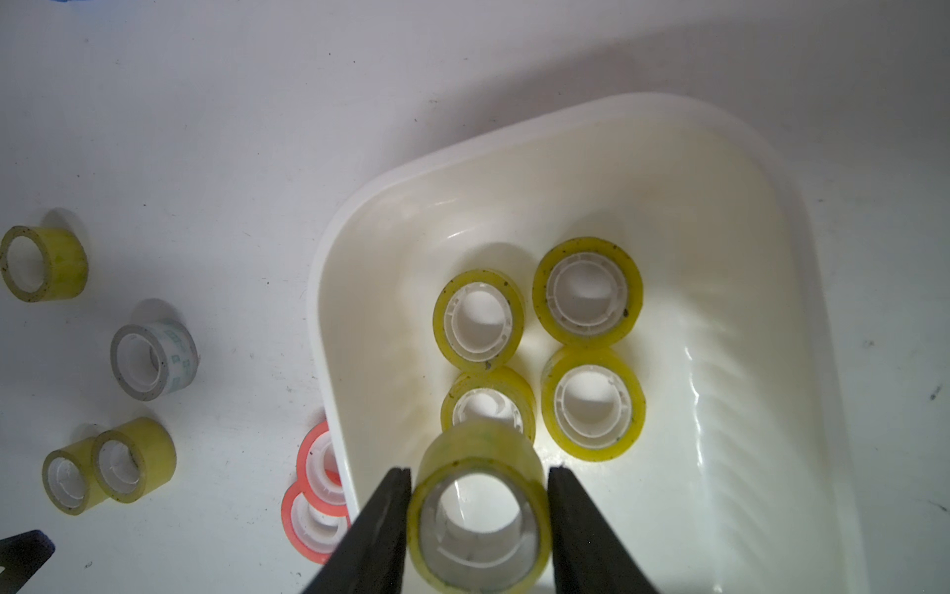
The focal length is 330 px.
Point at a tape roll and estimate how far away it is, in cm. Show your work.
Location: (463, 560)
Edge pixels: (408, 508), (547, 503)
Size in pixels = √((547 - 408)² + (508 - 503)²) = 139 px
Real size ≈ 3.3 cm
Distance = focal length × real size / size in pixels = 330 × 3.3 / 139 = 7.8 cm
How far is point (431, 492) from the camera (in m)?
0.08
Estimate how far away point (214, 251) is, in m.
0.21
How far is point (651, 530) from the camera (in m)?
0.17
